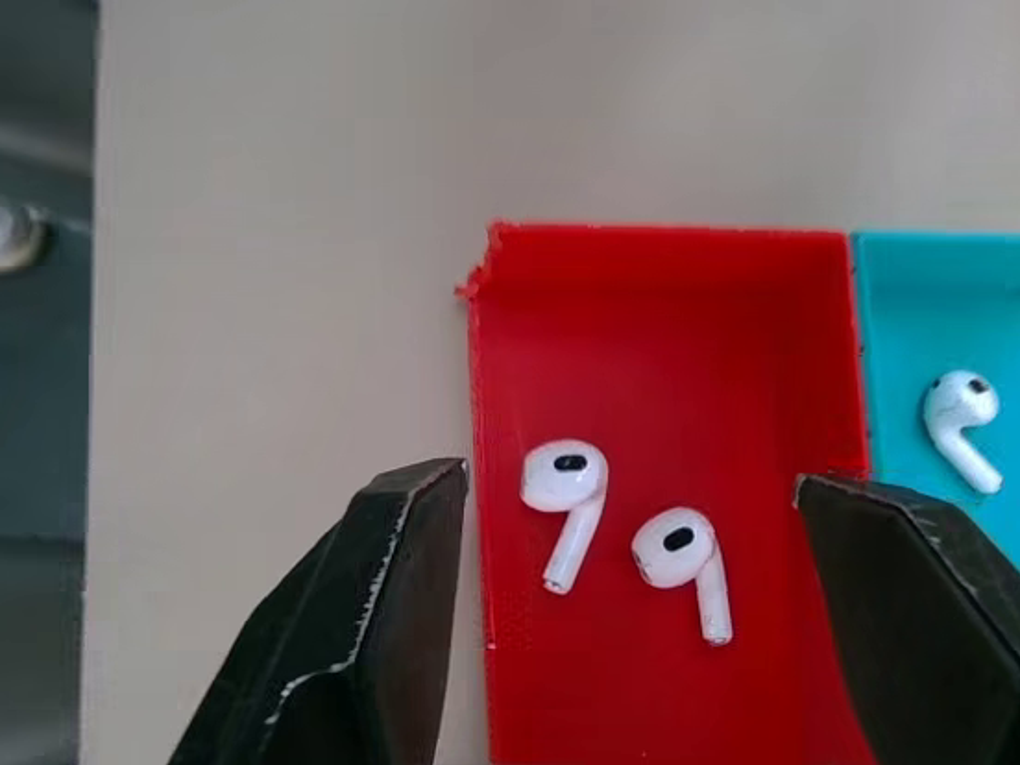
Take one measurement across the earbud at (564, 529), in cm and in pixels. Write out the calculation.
True size ≈ 3.3 cm
Edges: (564, 440), (564, 594)
Size in pixels = 594 − 440 = 154 px
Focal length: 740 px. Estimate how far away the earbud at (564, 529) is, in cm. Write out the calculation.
Depth = focal length × true size / size in pixels = 740 × 3.3 / 154 = 15.9 cm
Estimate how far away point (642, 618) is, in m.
0.163
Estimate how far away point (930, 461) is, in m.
0.185
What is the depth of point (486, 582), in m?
0.157
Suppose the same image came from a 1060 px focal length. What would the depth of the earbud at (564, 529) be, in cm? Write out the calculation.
Depth = focal length × true size / size in pixels = 1060 × 3.3 / 154 = 22.7 cm
